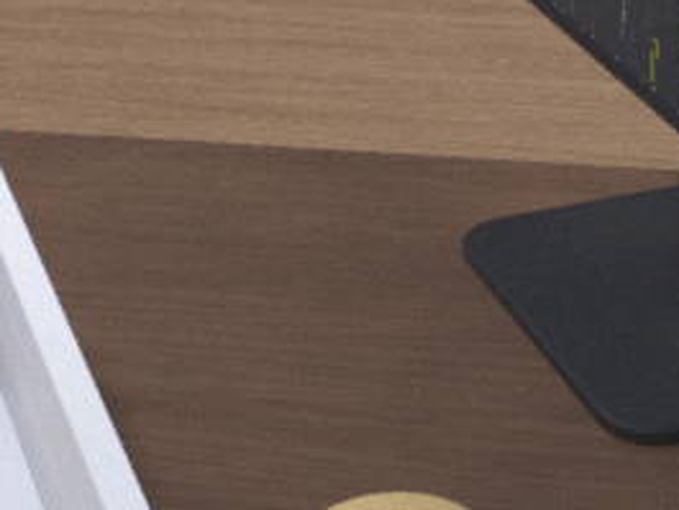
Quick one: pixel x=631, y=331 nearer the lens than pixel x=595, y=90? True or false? true
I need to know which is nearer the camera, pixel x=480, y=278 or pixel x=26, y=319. pixel x=26, y=319
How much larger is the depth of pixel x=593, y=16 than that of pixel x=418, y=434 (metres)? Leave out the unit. 0.132
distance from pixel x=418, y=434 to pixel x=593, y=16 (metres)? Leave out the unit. 0.254
